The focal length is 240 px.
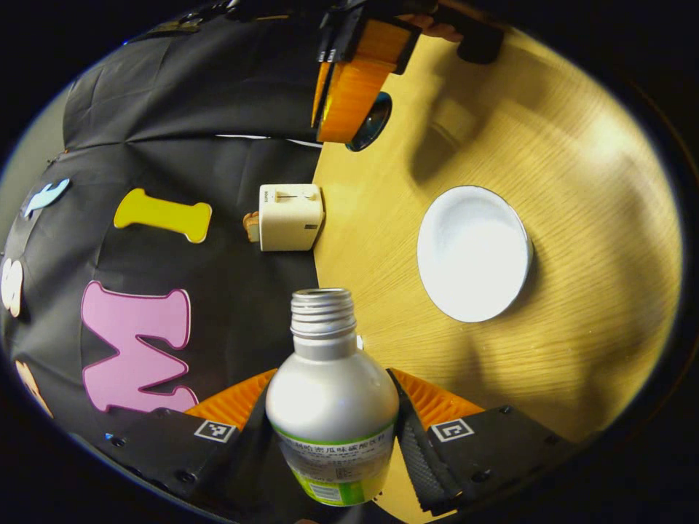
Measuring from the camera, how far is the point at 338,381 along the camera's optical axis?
3.27 inches

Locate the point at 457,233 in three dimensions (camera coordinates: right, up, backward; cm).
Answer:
(6.4, 1.9, -12.6)

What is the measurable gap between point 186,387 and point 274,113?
0.758m

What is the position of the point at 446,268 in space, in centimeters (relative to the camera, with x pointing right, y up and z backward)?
(5.8, -0.4, -13.1)

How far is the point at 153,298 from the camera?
10.74 inches

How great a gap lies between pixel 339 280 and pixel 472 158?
30.5cm

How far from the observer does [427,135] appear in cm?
19.8

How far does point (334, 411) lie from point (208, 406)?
56mm

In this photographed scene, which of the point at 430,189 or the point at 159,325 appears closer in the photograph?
the point at 430,189

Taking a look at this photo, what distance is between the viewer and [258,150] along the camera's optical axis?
1.747ft

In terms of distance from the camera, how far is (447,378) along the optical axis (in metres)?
0.176

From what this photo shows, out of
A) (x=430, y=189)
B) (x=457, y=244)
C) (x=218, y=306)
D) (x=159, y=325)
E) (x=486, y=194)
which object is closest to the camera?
(x=486, y=194)

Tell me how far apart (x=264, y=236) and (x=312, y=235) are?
0.096 m

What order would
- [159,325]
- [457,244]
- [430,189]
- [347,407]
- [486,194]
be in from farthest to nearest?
[159,325] > [430,189] > [457,244] > [486,194] > [347,407]

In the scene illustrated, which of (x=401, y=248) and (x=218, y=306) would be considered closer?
(x=401, y=248)

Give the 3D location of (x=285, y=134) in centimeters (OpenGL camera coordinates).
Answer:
(-17.4, 41.5, -55.3)

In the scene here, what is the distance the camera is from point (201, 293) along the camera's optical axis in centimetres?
33.2

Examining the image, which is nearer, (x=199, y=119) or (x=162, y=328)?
(x=162, y=328)

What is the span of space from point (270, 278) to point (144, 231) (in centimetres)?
28.8

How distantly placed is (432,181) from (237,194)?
510mm

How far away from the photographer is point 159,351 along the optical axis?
0.238 m

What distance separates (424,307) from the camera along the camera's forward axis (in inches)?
8.53

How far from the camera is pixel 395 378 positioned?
0.111 metres
